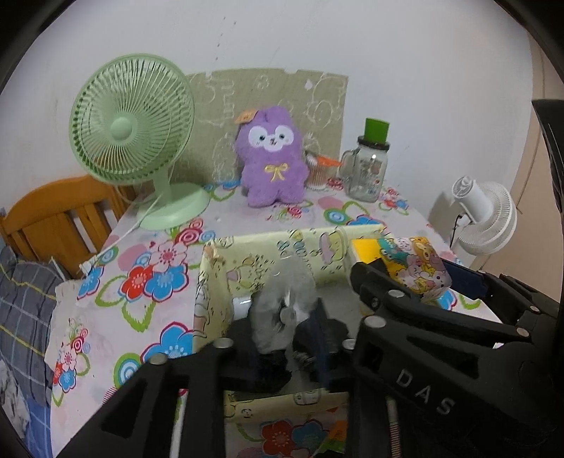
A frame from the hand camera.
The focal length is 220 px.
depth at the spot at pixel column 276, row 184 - 0.404 m
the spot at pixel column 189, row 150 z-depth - 0.452 m
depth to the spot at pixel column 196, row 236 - 0.357 m
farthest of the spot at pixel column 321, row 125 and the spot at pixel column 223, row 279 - The spot at pixel column 321, row 125
